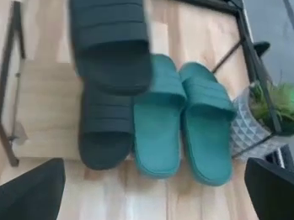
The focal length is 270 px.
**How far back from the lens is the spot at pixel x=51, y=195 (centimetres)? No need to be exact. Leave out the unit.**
9

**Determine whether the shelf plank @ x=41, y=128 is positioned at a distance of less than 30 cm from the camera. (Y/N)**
N

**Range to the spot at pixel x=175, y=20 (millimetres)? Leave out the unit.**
772

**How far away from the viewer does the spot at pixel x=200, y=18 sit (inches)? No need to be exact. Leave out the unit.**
32

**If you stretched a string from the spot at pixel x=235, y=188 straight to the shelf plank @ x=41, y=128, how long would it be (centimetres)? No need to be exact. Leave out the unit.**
40

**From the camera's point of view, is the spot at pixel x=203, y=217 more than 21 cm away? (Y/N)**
Y

